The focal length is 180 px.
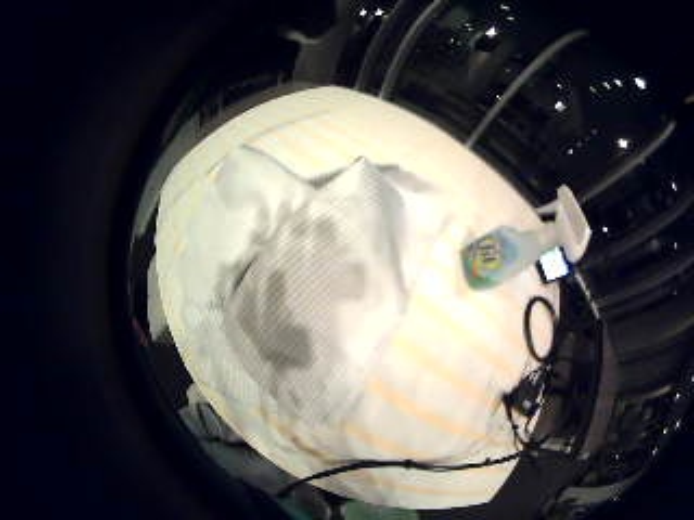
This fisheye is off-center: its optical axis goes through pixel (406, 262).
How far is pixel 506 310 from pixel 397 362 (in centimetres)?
22.9

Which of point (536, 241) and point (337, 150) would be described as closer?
point (536, 241)

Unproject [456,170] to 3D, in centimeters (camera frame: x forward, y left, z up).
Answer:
(39.9, -12.5, 23.3)

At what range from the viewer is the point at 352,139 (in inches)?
12.57

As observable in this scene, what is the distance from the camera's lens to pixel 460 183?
384 mm

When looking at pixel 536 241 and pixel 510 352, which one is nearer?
pixel 536 241

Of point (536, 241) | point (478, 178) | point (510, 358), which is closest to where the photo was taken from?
point (536, 241)

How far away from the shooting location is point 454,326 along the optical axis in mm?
257

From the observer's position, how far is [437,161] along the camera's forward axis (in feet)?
1.262

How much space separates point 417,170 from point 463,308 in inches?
11.41

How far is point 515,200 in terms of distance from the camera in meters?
0.466

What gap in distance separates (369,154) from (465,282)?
1.017 feet

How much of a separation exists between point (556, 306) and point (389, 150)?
0.600 meters

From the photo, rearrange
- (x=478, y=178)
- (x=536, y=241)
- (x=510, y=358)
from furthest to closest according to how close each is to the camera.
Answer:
(x=478, y=178) → (x=510, y=358) → (x=536, y=241)

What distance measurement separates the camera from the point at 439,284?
272 millimetres

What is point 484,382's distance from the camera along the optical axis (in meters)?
0.241

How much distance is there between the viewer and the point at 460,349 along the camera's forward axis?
24.7cm

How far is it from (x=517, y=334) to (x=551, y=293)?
0.215 metres

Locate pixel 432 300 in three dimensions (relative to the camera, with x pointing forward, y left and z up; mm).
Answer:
(259, -38, -56)

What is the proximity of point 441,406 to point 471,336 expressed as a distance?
4.83 inches

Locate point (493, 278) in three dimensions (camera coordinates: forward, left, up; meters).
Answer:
(0.257, -0.135, -0.025)

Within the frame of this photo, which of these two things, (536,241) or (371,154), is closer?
(536,241)

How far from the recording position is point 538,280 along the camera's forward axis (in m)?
0.379
